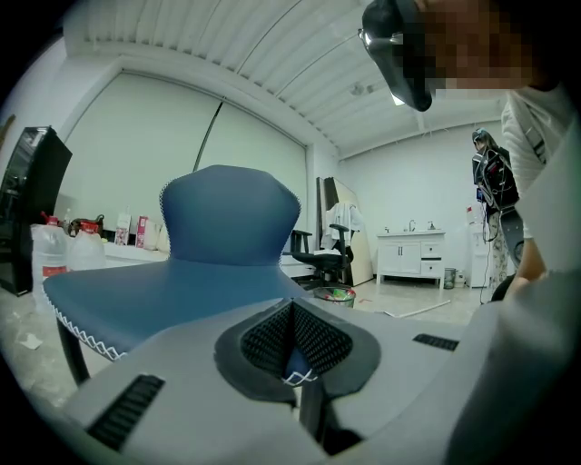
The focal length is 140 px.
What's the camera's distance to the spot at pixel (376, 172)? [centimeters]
250.8 centimeters.
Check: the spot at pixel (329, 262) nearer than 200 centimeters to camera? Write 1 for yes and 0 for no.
1
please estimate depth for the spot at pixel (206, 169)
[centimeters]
46.3 centimeters.
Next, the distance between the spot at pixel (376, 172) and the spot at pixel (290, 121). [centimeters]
200.2 centimeters.
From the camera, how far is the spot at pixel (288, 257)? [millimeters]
1919 millimeters.
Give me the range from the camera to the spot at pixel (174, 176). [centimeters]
117.5 centimeters.
